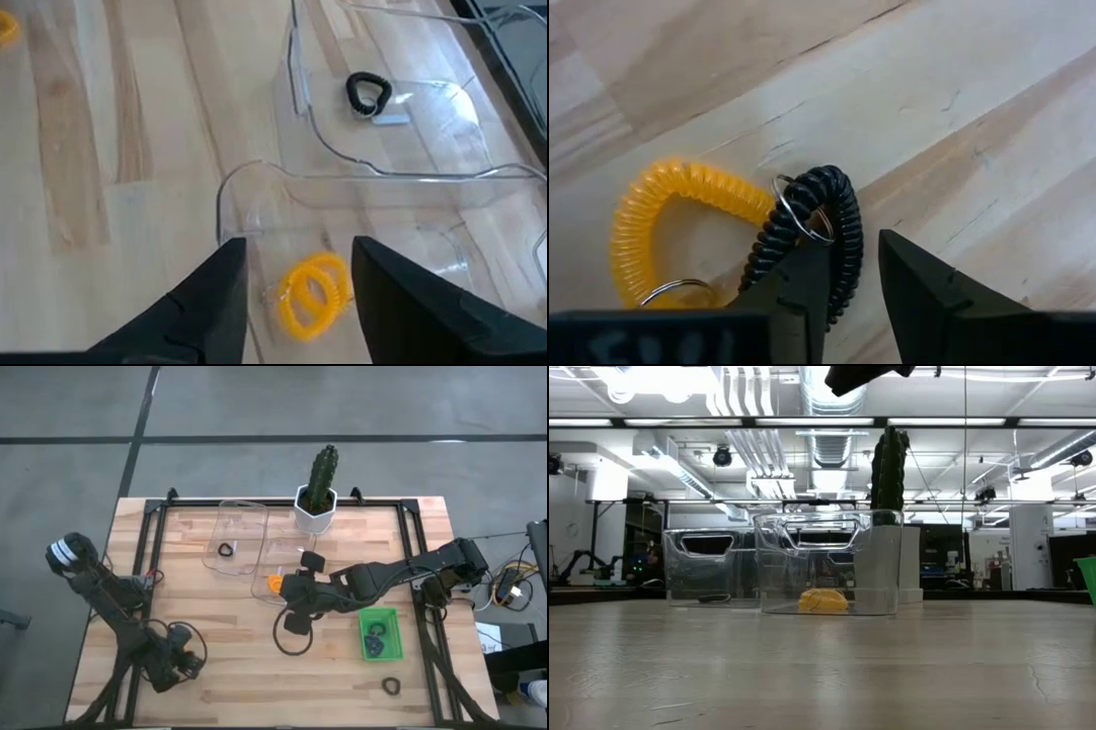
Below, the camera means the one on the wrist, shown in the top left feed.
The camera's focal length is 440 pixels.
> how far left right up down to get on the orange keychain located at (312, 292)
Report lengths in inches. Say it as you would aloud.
Right by one inch, then down by six inches
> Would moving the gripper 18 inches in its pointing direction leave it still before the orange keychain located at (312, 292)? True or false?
False
